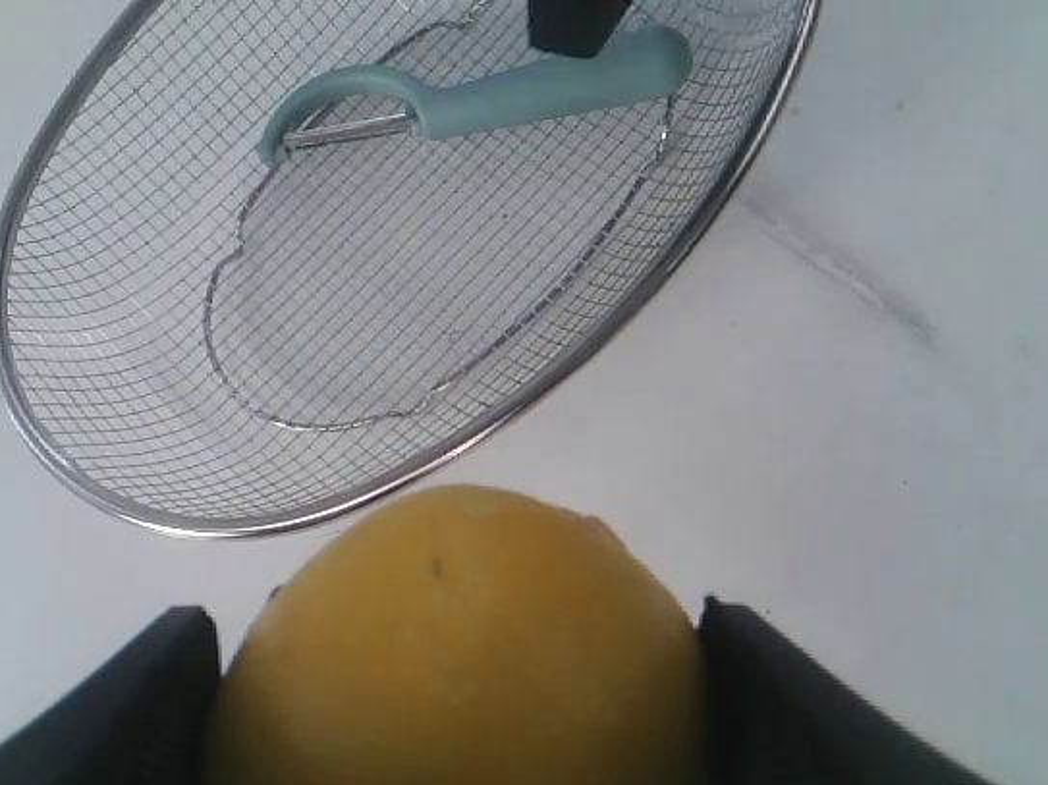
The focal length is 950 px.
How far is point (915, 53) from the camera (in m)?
0.334
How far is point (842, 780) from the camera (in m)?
0.079
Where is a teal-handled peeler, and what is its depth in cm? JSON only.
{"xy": [496, 107], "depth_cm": 35.8}
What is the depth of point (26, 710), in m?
0.349
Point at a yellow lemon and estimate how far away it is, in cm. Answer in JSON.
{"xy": [456, 714], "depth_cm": 9.0}
